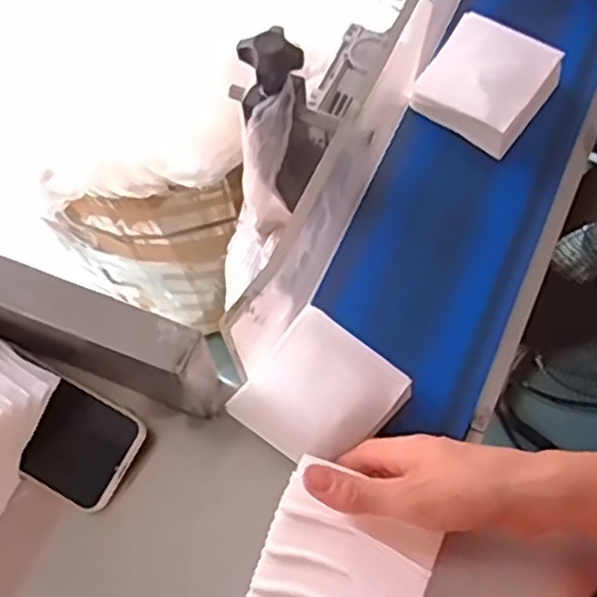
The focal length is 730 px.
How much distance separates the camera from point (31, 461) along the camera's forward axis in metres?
0.507

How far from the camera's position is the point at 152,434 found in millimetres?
533

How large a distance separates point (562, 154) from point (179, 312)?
85.8 centimetres

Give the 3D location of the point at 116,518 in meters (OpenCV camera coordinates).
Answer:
(-0.131, 0.159, 0.516)

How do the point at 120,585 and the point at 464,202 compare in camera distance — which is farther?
the point at 464,202

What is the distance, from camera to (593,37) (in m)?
0.672

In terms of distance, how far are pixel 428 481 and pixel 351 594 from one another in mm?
77

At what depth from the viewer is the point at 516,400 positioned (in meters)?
1.387

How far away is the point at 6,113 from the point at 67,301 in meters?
0.699

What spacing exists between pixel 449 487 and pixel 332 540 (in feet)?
0.250

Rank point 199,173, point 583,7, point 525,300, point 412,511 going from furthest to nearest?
point 199,173
point 583,7
point 525,300
point 412,511

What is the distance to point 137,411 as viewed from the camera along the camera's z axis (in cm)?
53.8

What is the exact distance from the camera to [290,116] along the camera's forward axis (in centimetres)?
56.6

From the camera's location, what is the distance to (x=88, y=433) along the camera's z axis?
0.508 meters

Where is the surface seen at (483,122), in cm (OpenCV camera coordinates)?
(14.8, -13.8, 59.4)

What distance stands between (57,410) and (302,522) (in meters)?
0.204

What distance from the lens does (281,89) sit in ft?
1.835

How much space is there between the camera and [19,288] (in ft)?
1.525

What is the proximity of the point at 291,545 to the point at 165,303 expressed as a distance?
946mm

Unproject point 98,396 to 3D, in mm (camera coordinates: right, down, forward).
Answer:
(-147, 73, 536)

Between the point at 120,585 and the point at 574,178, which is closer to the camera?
the point at 120,585

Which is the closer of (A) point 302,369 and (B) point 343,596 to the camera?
(B) point 343,596

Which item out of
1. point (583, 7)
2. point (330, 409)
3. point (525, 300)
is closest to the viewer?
point (330, 409)
